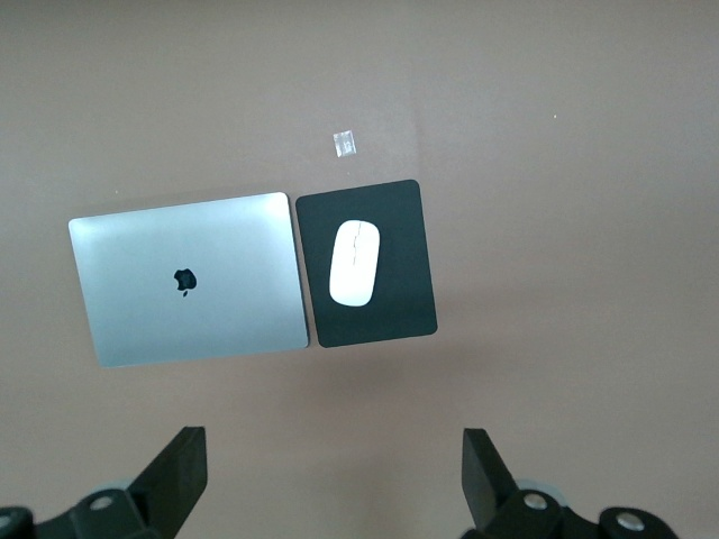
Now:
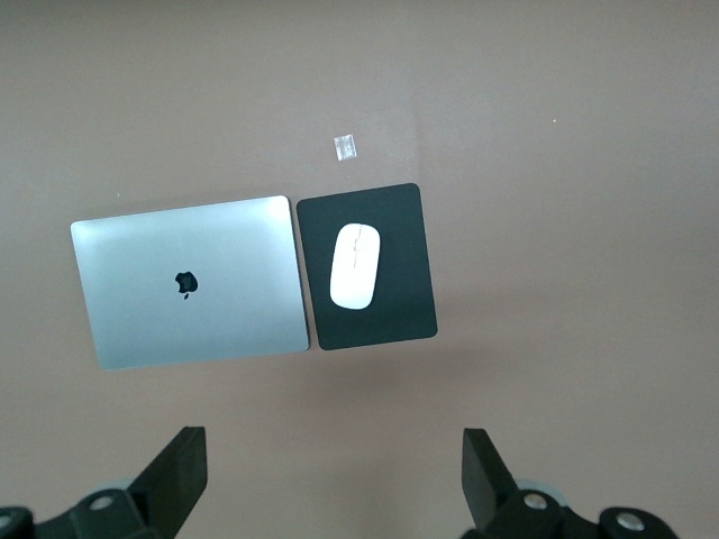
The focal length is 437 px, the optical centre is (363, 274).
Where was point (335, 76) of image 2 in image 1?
[334, 72]
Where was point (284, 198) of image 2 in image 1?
[283, 194]
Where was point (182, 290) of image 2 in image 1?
[181, 287]
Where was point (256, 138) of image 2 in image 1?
[255, 135]
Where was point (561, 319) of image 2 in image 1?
[562, 316]
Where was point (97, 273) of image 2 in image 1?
[95, 271]
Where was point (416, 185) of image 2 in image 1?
[415, 182]
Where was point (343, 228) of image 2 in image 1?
[342, 225]
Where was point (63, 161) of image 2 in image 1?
[61, 158]
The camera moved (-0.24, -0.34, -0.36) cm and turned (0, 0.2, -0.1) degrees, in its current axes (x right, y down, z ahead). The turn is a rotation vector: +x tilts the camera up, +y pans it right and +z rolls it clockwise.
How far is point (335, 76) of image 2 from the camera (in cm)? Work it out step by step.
Same point in image 1: (334, 72)
Lens distortion: small
With the camera's turn undone = (334, 72) rotated by (0, -0.2, 0.1) degrees = (333, 72)
Shift in y = 72 - 76 = -4 px, too small to triangulate
Depth by eye ≈ 54.7 cm
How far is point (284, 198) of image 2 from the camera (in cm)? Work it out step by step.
Same point in image 1: (283, 194)
Lens distortion: small
With the camera's turn undone = (283, 194) rotated by (0, -0.2, 0.1) degrees = (282, 194)
Shift in y = 194 - 198 = -4 px, too small to triangulate
Depth by eye ≈ 56.6 cm
